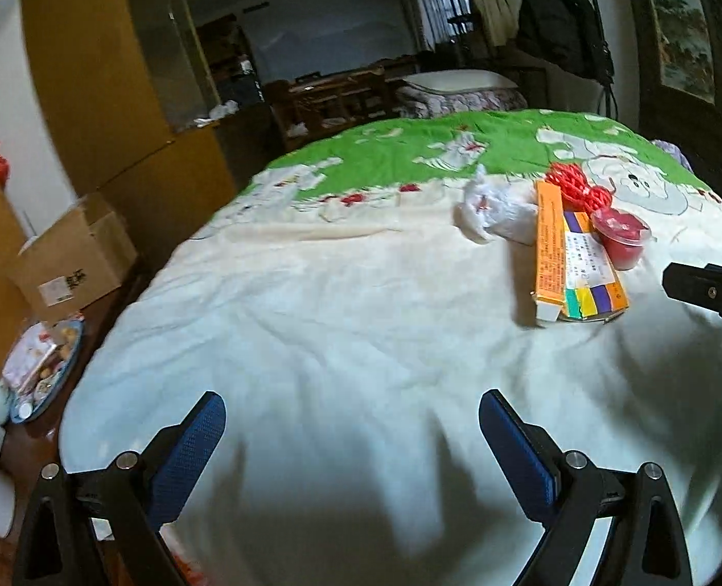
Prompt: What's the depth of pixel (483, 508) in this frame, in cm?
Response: Looks like 11 centimetres.

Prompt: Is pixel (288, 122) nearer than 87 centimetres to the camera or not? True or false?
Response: false

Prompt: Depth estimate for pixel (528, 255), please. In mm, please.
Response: I'd say 225 millimetres.

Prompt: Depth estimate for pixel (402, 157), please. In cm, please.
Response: I'd say 46 centimetres.

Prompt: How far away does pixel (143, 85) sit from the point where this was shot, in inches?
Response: Maybe 23 inches.

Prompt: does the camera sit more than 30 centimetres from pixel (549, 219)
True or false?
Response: false

